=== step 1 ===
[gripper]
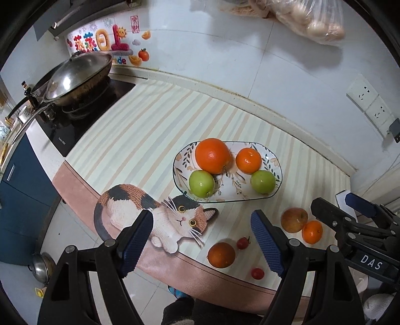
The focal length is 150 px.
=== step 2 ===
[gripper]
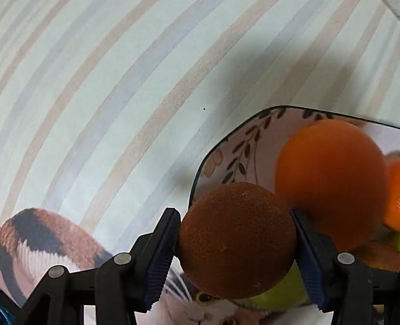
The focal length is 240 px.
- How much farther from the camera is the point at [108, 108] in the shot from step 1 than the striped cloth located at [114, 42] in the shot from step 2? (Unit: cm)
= 28.7
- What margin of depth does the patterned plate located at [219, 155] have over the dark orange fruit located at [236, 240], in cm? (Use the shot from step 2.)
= 6.3
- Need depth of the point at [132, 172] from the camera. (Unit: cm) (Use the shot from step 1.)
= 36.0
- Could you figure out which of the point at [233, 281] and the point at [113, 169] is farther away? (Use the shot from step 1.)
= point at [113, 169]
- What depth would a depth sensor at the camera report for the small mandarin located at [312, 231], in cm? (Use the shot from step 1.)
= 28.5
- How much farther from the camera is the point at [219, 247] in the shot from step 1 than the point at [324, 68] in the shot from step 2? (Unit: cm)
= 8.7
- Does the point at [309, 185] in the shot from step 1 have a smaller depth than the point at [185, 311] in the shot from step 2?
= No.
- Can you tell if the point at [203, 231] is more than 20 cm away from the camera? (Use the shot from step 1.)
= Yes.
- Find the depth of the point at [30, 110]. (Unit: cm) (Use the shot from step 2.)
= 16.7
